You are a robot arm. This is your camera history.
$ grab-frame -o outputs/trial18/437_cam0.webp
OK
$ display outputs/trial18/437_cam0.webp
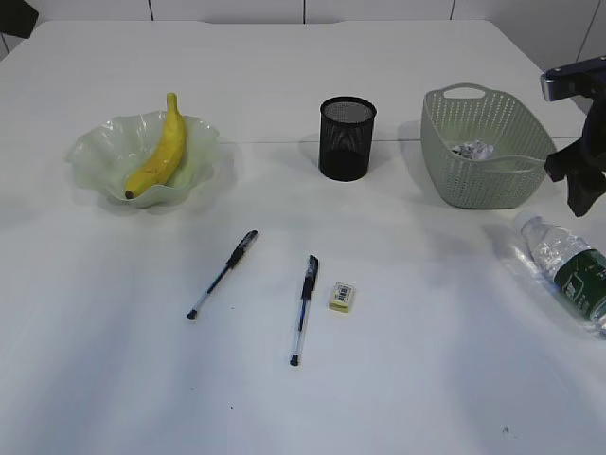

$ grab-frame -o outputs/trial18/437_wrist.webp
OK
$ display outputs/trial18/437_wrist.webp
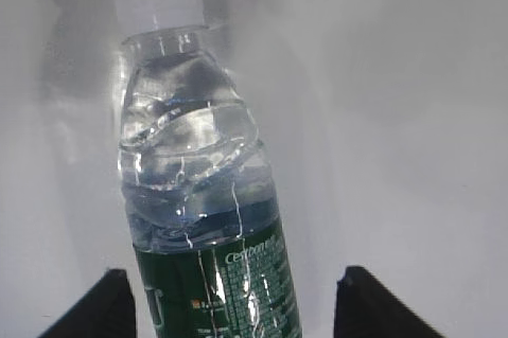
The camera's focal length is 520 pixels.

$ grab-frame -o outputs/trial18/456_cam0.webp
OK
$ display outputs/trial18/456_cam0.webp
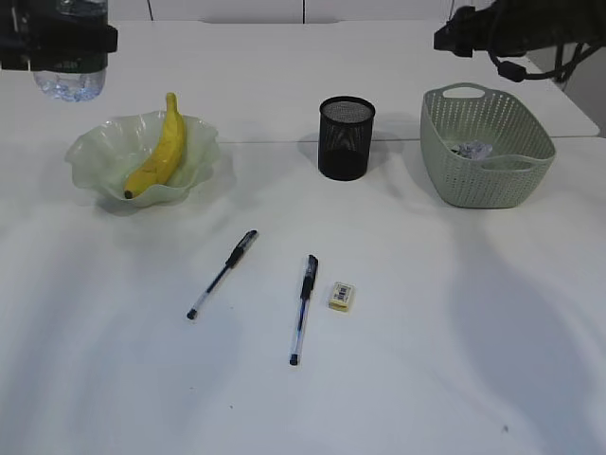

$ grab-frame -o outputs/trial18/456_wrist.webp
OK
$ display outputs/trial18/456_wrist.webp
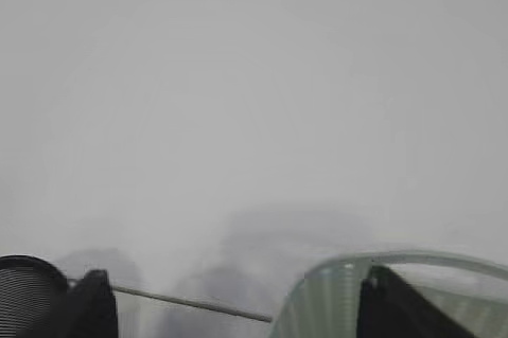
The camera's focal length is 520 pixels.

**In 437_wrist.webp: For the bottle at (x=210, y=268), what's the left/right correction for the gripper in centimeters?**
left by 0.8 cm

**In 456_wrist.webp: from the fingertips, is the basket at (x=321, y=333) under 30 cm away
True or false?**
true

